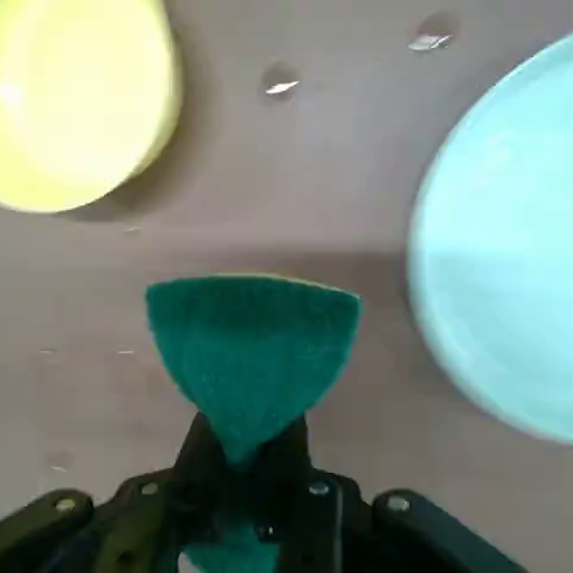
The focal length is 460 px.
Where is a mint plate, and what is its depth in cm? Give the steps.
Location: (550, 238)
Edges: (533, 56), (533, 433)
Apparent size = 433 - 56 = 377 px
Physical size ~ 17.2 cm
Depth = focal length * physical size / apparent size = 460 * 17.2 / 377 = 21.0 cm
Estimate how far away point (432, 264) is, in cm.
21.9
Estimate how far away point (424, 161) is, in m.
0.219
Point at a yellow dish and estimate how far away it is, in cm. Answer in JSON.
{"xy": [38, 97], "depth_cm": 23.2}
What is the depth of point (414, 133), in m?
0.217
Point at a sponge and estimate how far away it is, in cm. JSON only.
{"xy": [251, 346], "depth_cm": 13.2}
